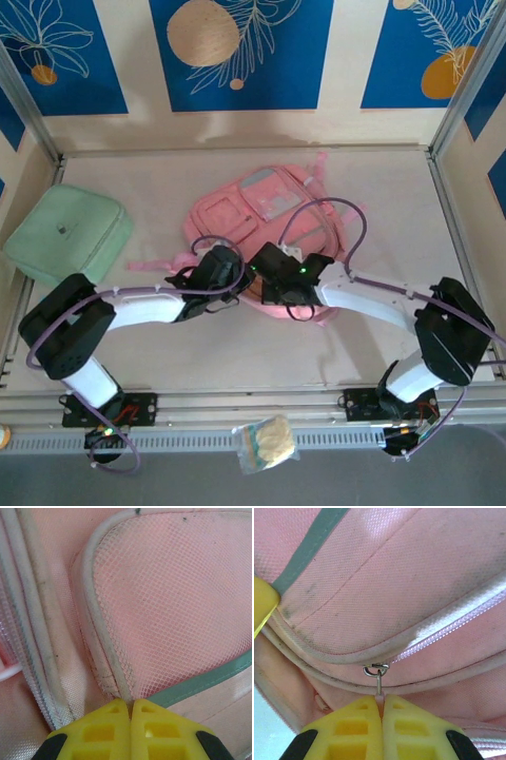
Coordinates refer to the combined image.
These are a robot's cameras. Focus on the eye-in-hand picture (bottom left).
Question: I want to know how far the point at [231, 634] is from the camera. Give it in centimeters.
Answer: 12.7 centimeters.

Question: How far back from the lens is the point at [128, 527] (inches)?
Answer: 3.6 inches.

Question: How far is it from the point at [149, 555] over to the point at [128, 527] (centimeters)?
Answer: 1.6 centimeters.

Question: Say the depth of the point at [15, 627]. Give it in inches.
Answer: 3.2 inches.

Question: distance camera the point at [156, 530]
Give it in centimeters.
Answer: 9.9 centimeters.

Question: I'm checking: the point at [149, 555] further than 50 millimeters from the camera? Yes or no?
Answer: Yes.

